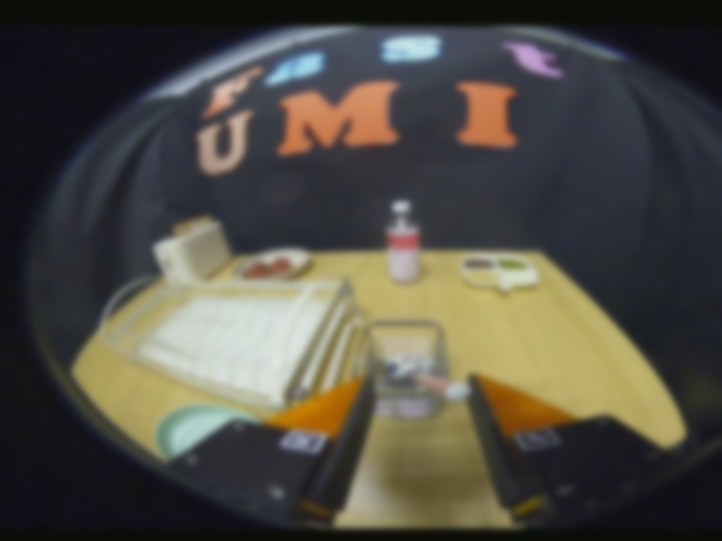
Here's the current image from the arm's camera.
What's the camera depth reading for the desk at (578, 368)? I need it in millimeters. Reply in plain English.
166 mm from the camera.
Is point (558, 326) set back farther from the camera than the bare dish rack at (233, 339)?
No.
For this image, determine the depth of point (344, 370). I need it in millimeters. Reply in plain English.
265 mm.
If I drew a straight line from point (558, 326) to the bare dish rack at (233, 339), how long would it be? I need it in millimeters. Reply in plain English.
Around 525 mm, point to point.
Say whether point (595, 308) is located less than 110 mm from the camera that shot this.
No.
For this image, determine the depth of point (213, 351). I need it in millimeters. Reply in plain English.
308 mm.
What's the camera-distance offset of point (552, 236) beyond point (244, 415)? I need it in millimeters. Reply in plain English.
Looks like 322 mm.
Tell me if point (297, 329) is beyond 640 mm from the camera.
No.
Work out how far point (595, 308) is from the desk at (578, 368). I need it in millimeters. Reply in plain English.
About 178 mm, straight-line.
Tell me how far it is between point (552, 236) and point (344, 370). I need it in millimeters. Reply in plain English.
Roughly 706 mm in a straight line.
